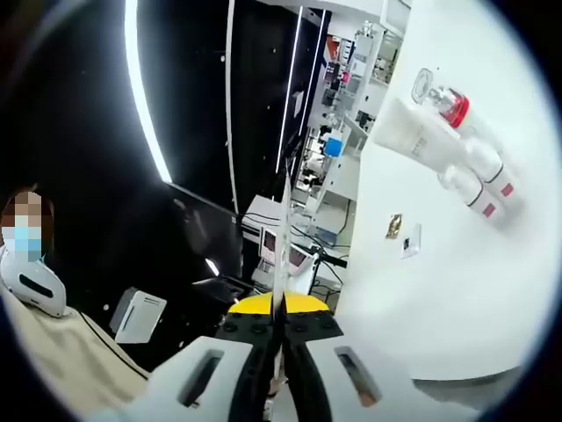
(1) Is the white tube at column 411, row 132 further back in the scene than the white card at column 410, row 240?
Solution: No.
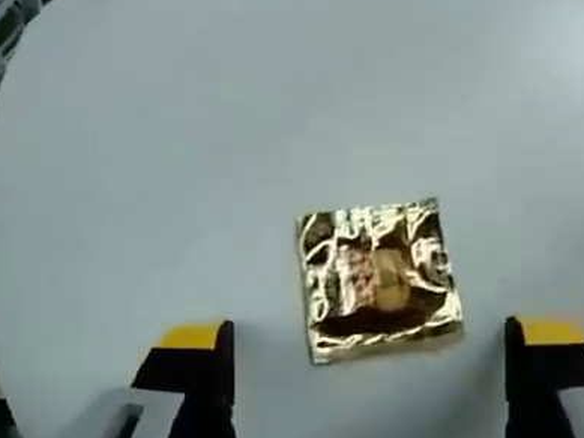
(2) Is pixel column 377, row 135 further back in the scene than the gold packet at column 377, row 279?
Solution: Yes.
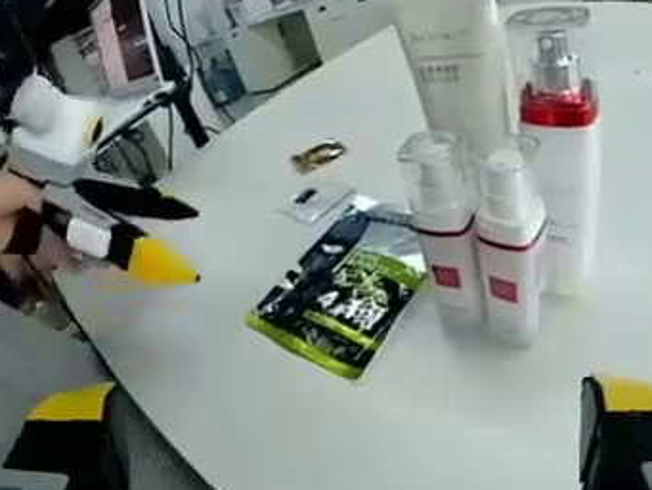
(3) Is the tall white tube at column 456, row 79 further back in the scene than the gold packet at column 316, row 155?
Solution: No.
